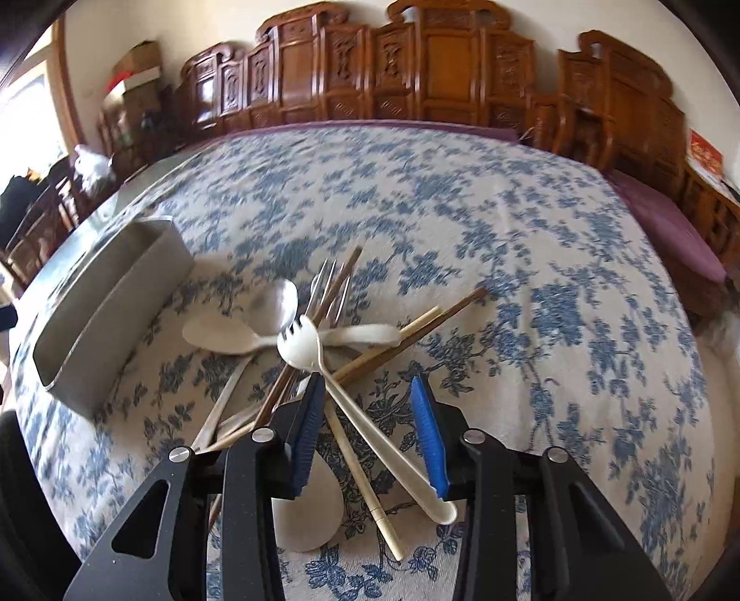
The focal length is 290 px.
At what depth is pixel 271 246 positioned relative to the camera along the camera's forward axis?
0.258 meters

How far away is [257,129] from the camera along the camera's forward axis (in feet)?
3.936

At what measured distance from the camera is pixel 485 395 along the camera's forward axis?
0.150m

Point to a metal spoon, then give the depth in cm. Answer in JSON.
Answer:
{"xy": [273, 301], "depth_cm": 20.7}

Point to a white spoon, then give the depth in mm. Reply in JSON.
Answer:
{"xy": [222, 335], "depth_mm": 186}

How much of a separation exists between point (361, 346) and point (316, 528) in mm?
106

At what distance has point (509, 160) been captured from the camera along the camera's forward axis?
15.04 inches

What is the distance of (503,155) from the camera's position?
0.400 meters

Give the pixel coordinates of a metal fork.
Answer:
(340, 306)

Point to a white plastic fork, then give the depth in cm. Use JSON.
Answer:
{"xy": [303, 346], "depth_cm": 14.7}

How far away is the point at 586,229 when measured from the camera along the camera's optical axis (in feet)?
0.830

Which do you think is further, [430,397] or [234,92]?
[234,92]

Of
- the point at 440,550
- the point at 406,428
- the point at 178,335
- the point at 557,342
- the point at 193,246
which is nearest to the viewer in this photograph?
the point at 440,550

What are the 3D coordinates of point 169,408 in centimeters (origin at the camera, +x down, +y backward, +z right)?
(6.7, -15.5, -13.9)

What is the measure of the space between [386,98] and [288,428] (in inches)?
50.64

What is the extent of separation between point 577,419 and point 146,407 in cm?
29.2

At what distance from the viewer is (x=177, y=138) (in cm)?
135.6

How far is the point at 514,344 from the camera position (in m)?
0.170

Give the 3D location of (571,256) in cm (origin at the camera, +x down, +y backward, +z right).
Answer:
(-5.4, -22.3, 19.8)

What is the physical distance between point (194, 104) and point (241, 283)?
1913mm

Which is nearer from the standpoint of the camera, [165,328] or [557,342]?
[557,342]
